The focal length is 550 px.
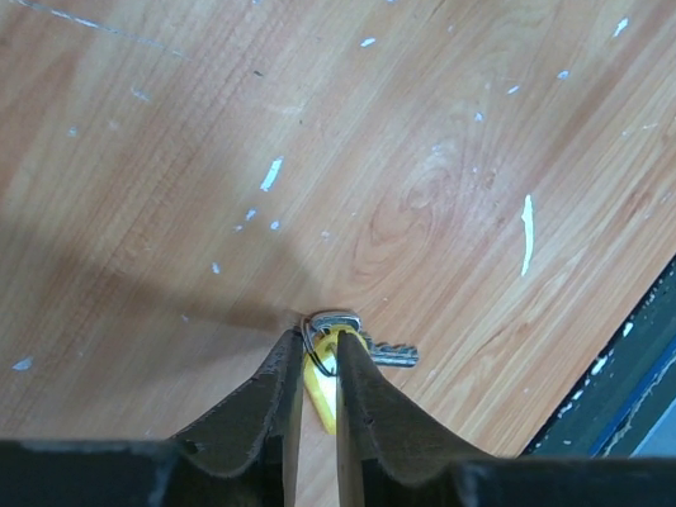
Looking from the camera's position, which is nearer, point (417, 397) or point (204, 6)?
point (204, 6)

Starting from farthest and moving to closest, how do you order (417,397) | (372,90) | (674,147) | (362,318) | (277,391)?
(674,147), (417,397), (362,318), (372,90), (277,391)

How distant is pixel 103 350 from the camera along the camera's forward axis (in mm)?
126

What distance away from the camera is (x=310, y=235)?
145 mm

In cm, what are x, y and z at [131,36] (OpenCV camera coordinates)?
(-3.9, -4.1, 10.3)

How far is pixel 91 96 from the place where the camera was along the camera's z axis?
0.340 feet

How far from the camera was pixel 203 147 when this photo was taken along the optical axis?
0.391ft

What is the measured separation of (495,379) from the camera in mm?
228

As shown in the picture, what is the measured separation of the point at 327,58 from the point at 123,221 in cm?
5.8

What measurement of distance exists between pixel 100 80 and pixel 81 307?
49 mm

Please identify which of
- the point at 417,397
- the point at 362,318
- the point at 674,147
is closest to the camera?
the point at 362,318

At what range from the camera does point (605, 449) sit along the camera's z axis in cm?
32.2

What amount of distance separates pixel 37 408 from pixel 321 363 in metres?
0.074

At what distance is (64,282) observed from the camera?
11.5 cm

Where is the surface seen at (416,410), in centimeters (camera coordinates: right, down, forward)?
(1.4, 2.7, 9.4)

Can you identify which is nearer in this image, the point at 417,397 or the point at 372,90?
the point at 372,90

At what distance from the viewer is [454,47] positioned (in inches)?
5.71

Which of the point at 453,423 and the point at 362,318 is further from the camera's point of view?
the point at 453,423

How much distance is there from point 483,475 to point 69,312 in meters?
0.109

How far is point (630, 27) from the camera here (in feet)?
0.587

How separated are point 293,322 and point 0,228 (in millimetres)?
77

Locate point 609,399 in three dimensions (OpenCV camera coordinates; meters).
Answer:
(0.151, 0.082, 0.304)

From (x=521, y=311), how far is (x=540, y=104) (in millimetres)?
82
